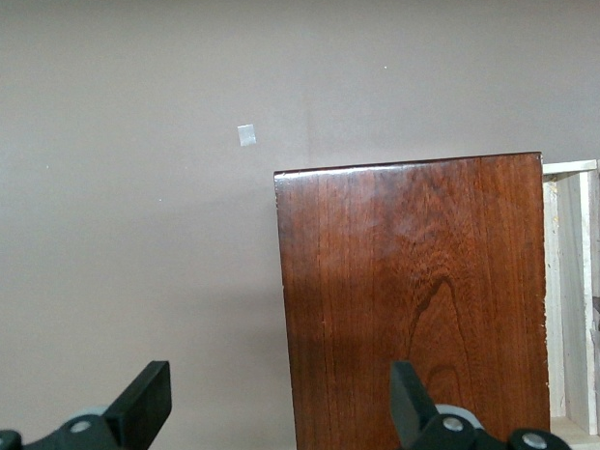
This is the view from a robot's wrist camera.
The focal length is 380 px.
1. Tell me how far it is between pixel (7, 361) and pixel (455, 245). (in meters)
Roughly 0.700 m.
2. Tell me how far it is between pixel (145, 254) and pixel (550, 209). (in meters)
Roughly 0.560 m.
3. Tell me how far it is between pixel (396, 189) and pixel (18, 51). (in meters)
Roughly 0.602 m.
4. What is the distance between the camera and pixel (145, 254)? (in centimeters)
Roughly 58.3 cm.
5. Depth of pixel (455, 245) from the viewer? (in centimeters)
Roughly 35.6 cm.
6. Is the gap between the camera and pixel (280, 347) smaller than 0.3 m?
No.
